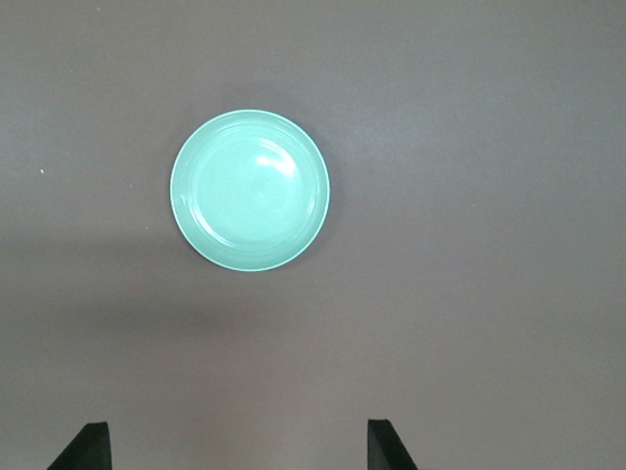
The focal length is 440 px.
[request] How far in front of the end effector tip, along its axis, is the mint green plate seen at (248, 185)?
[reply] 16.2 inches in the pointing direction.
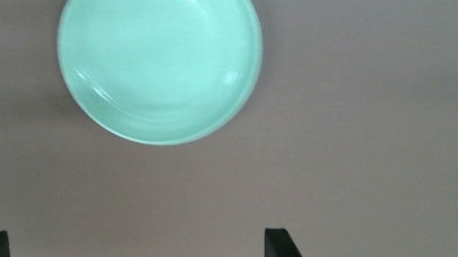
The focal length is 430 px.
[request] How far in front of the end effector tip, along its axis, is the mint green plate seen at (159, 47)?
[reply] 11.4 inches in the pointing direction.
